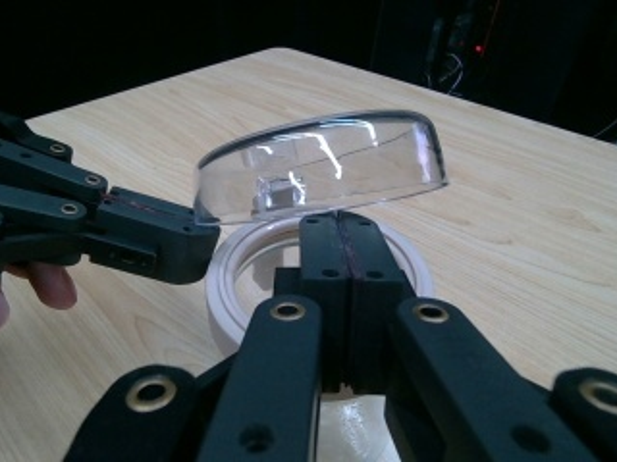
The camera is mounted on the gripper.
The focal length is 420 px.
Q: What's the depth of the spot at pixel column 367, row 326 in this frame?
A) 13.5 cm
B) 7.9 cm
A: B
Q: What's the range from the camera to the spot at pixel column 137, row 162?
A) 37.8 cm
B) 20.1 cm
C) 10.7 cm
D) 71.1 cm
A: A
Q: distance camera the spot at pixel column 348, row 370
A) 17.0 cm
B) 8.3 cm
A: B
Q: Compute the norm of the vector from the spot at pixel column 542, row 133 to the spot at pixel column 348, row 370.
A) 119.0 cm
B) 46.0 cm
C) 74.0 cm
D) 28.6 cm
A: B
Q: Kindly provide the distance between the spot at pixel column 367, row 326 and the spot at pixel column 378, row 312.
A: 0.3 cm
